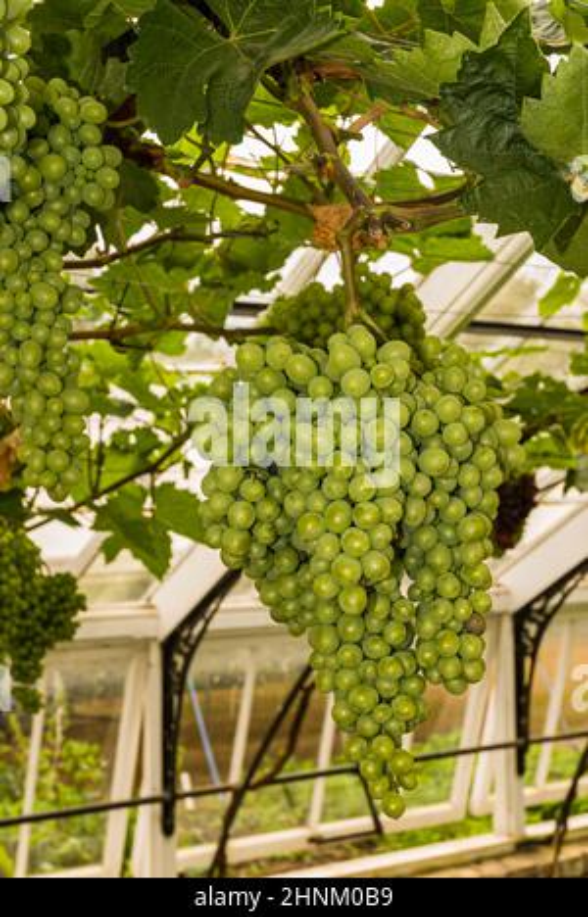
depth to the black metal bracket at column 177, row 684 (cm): 401.0
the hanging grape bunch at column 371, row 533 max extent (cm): 26.7
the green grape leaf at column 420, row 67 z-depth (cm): 97.7
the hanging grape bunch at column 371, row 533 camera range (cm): 88.9
